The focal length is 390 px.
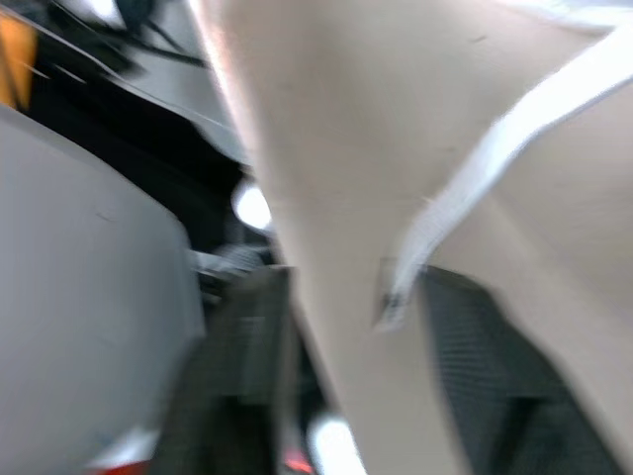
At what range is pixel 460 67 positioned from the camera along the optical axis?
0.143 m

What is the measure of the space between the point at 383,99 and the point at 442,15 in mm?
39

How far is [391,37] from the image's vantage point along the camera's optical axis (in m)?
0.169

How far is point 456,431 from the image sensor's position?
0.073m

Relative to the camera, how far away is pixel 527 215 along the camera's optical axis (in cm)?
11.6

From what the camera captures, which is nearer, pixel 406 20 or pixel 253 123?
pixel 406 20

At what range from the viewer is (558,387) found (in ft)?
0.202

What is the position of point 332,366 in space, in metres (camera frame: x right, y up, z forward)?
(0.007, -0.047, 0.146)

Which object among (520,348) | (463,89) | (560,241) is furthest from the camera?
(463,89)

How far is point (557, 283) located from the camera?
0.356 ft

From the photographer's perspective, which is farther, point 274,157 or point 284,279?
point 274,157

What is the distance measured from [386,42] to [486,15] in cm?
4.3

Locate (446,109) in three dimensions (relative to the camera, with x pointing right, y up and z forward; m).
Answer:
(0.049, 0.049, 0.142)

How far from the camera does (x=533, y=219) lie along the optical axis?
11.5 centimetres

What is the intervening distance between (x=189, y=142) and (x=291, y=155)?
717 mm

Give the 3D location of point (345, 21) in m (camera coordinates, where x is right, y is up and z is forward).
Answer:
(0.015, 0.108, 0.189)

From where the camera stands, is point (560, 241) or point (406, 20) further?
point (406, 20)

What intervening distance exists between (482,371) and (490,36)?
12.5 cm

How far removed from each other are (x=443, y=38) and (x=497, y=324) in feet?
0.413

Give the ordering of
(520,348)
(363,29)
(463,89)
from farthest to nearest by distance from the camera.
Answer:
1. (363,29)
2. (463,89)
3. (520,348)

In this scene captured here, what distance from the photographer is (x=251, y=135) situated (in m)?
0.223

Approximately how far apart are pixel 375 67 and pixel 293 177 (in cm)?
6.2

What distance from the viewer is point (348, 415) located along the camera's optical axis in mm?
138
